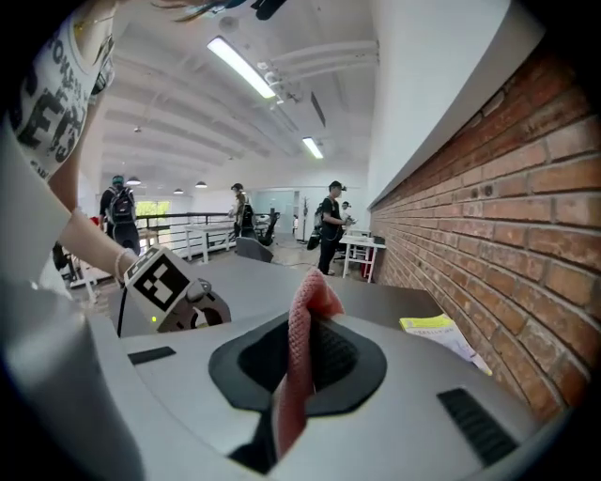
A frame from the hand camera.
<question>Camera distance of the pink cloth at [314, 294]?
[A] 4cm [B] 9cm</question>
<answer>B</answer>
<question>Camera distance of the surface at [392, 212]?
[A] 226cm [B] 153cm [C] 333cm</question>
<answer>B</answer>
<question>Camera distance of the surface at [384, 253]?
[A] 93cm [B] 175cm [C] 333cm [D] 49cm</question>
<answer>B</answer>
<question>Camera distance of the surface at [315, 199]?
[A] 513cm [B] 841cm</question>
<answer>A</answer>
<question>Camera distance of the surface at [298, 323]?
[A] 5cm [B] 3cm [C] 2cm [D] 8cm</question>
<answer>D</answer>
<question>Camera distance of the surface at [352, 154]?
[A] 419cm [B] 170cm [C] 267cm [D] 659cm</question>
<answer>A</answer>
